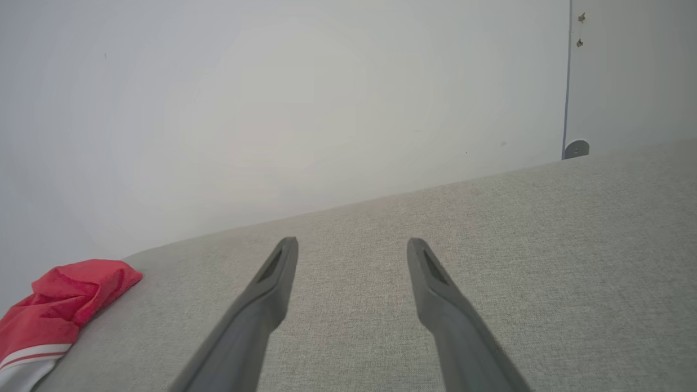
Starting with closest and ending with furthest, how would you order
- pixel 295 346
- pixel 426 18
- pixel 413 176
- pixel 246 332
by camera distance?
pixel 246 332
pixel 295 346
pixel 426 18
pixel 413 176

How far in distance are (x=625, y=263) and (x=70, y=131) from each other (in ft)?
3.255

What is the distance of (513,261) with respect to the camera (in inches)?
8.81

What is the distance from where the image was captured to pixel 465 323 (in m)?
0.069

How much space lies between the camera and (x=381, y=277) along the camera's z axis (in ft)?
0.832

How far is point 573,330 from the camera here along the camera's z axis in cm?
16.2

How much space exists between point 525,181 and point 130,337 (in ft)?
1.651

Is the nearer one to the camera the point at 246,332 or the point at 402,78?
the point at 246,332

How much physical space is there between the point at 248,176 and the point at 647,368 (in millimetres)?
653

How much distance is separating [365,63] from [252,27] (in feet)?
0.673

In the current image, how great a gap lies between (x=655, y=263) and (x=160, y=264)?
2.068ft

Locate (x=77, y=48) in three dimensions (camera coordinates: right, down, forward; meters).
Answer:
(-0.543, -0.296, 0.553)

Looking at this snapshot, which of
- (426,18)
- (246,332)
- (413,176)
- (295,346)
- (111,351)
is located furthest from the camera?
(413,176)

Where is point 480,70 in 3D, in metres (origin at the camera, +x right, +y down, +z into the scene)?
(0.221, -0.211, 0.478)

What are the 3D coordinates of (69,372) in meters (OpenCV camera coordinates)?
(-0.333, 0.209, 0.297)

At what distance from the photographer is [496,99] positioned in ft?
1.625

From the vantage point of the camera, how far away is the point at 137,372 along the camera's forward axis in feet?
0.838

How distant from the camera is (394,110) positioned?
52.8 centimetres

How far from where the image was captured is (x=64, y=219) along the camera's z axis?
0.790 meters

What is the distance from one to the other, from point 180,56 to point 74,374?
531 millimetres

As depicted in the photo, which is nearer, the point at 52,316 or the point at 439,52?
the point at 52,316

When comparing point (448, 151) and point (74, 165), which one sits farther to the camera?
point (74, 165)

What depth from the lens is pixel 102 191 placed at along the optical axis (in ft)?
2.357
